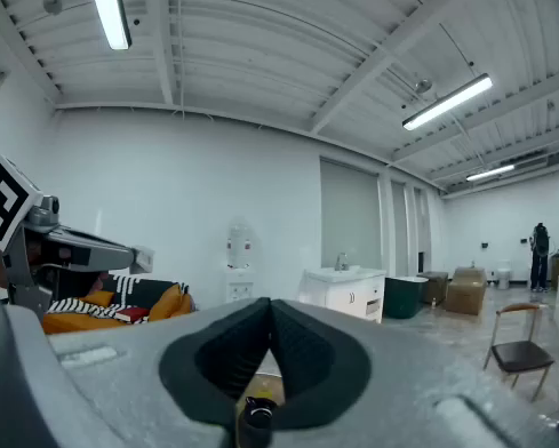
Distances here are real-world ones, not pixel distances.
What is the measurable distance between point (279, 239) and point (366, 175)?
2.31m

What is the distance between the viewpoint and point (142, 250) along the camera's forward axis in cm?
18.2

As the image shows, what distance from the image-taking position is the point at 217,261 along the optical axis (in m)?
1.91

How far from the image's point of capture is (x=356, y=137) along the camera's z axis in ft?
8.98

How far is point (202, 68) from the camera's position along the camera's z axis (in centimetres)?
138.5

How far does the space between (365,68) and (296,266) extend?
2.45 metres

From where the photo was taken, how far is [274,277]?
2.15 metres

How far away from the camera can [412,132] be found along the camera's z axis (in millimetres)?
2359

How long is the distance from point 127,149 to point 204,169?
106.1 centimetres

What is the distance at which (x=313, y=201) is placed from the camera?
249.9cm

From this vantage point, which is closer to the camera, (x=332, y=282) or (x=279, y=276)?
(x=332, y=282)

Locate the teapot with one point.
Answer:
[257, 421]

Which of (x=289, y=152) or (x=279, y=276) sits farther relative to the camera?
(x=289, y=152)

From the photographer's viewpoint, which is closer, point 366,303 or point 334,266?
point 366,303

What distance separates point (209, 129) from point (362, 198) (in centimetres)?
281.9

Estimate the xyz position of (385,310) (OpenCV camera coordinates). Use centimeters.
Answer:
(176.6, 144.3, 253.1)

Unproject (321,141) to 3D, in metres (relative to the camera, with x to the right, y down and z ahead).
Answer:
(0.730, -1.389, 2.719)

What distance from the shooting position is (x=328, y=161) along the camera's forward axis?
2814mm
